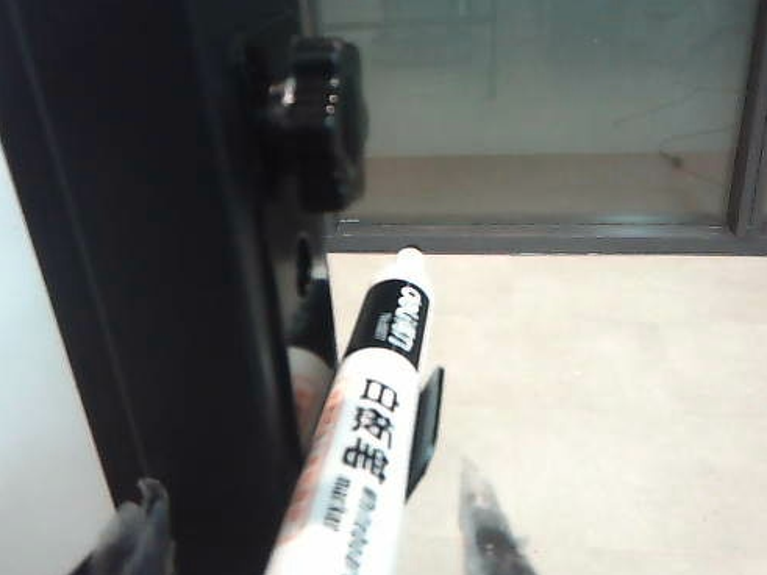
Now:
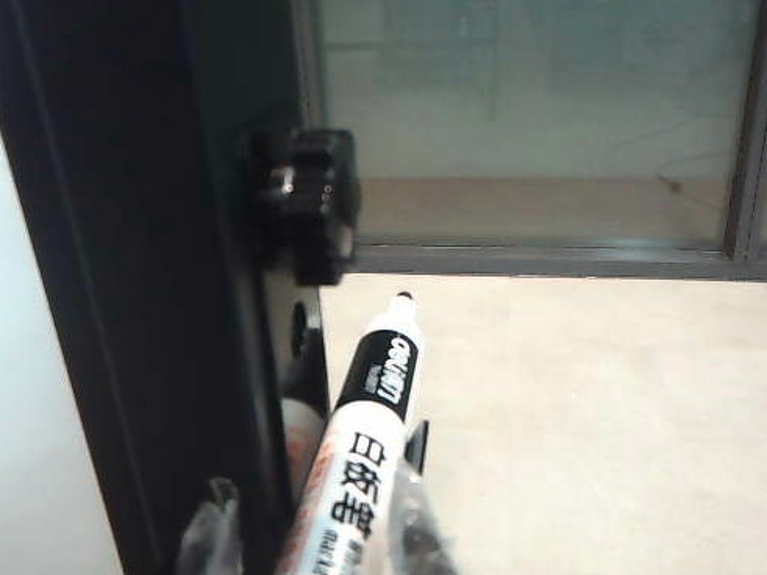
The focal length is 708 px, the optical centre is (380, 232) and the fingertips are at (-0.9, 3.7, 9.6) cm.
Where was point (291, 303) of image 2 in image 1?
[294, 239]
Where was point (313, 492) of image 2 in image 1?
[323, 439]
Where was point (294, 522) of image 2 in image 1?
[303, 470]
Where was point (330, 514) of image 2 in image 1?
[342, 460]
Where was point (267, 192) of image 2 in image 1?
[267, 110]
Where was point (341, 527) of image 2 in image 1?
[354, 472]
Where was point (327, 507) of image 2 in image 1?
[338, 453]
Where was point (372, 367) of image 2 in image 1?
[382, 316]
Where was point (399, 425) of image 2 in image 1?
[412, 373]
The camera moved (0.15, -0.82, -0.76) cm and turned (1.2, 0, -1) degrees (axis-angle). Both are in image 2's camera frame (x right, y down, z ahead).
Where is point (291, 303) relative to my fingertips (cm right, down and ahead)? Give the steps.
In image 1: (294, 239)
Lens distortion: small
Corrected for the turn = (294, 239) rotated by (-1.2, 0, 1) degrees = (294, 252)
Disparity in y = 252 - 303 = -51 px
Pixels from centre = 252 - 232 = 20 px
Depth = (focal length * move down - pixels from centre * move ahead) / disparity = (708 * (-0.82) - 20 * (-0.76)) / (-51) = (-580.56 - (-15.2)) / (-51) = -565.36 / (-51) = 11.1 cm
Right of the camera = (x - centre x) * depth / focal length = (291 - 380) * 11.1 / 708 = -1.4 cm
Down from the camera = (y - centre y) * depth / focal length = (303 - 232) * 11.1 / 708 = 1.1 cm
Offset = (right, down, depth) - fingertips = (-1.4, 1.1, 11.1) - (-0.9, 3.7, 9.6) = (-0.5, -2.6, 1.5) cm
If I closed now, would that point be between the fingertips? no
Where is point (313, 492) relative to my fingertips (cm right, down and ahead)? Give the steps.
In image 1: (323, 439)
Lens distortion: small
Corrected for the turn = (323, 439) rotated by (-1.2, 0, 1) degrees = (319, 454)
Disparity in y = 454 - 492 = -38 px
Pixels from centre = 454 - 232 = 222 px
Depth = (focal length * move down - pixels from centre * move ahead) / disparity = (708 * (-0.82) - 222 * (-0.76)) / (-38) = (-580.56 - (-168.72)) / (-38) = -411.84 / (-38) = 10.8 cm
Right of the camera = (x - centre x) * depth / focal length = (313 - 380) * 10.8 / 708 = -1.0 cm
Down from the camera = (y - centre y) * depth / focal length = (492 - 232) * 10.8 / 708 = 4.0 cm
Offset = (right, down, depth) - fingertips = (-1.0, 4.0, 10.8) - (-0.9, 3.7, 9.6) = (-0.1, 0.3, 1.2) cm
If I closed now, would that point be between the fingertips? maybe
